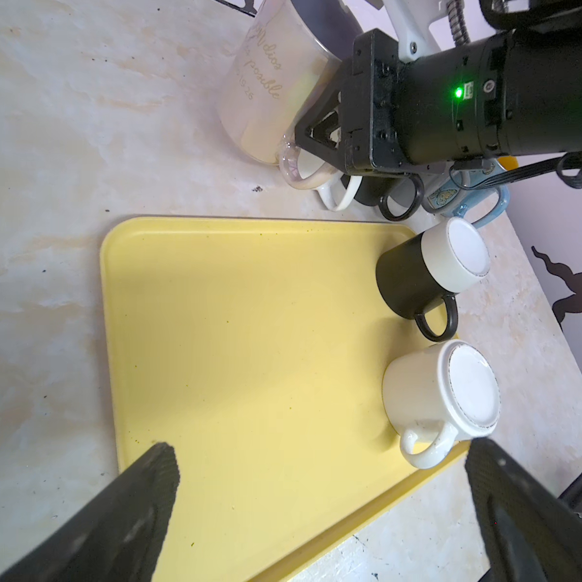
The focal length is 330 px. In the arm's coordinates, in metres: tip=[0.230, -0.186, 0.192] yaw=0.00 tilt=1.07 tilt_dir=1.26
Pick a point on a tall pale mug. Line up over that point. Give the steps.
Tall pale mug: at (267, 86)
Going straight down, the gripper lands at: (192, 474)
Error right in the image ≈ -0.012 m, after correcting for the viewing angle (in raw pixels, the point is right of the landing spot)
Error up in the image ≈ 0.243 m
Image right, in the arm's axes = (cos(yaw), sin(yaw)) = (cos(0.00), sin(0.00)) = (1.000, 0.000)
Image up, in the arm's axes = (-sin(yaw), cos(yaw)) = (0.000, 1.000)
Move = error right × image right + error up × image up = -0.012 × (1.000, 0.000) + 0.243 × (0.000, 1.000) = (-0.012, 0.243) m
New position = tip + move = (0.230, -0.186) + (-0.012, 0.243) = (0.218, 0.057) m
Distance to move = √((-0.012)² + 0.243²) = 0.243 m
Already lined up (within 0.02 m)? 0.243 ≥ 0.02, so no
